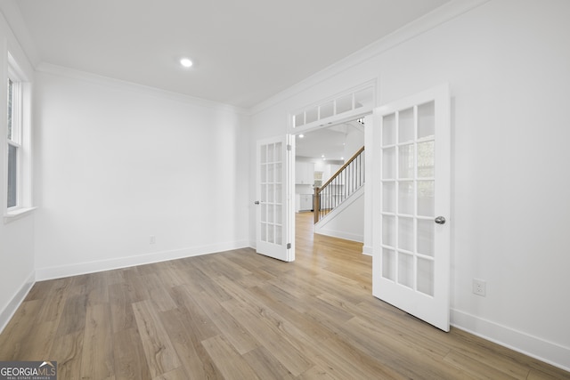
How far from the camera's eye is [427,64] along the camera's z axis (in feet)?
7.21

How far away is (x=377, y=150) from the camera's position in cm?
247

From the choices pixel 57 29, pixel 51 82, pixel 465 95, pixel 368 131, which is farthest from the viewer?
pixel 368 131

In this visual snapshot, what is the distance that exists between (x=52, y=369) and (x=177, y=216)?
2.55 meters

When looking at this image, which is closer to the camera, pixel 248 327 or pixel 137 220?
pixel 248 327

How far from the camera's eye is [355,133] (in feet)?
20.8

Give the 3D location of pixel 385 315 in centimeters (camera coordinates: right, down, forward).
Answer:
(93, 117, 218)

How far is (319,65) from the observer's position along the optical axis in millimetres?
3043

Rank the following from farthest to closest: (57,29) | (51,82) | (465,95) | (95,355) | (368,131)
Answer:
(368,131)
(51,82)
(57,29)
(465,95)
(95,355)

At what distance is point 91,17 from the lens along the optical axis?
7.09 ft

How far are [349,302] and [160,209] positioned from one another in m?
3.12

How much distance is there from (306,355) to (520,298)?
63.3 inches

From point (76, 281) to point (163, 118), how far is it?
255 centimetres

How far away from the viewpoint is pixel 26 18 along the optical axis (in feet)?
7.07

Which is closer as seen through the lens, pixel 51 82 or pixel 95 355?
pixel 95 355

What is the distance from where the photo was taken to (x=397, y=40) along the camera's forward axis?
7.80 feet

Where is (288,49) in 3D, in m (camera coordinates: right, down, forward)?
(0.04, -1.62, 2.69)

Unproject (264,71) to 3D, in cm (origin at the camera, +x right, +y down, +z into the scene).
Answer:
(-29, -163, 321)

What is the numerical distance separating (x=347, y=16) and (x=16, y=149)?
12.8ft

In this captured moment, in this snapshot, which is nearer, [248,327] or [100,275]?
[248,327]

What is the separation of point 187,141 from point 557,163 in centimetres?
433

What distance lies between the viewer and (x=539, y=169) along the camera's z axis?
1.64 metres

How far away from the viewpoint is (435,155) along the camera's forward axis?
6.56ft
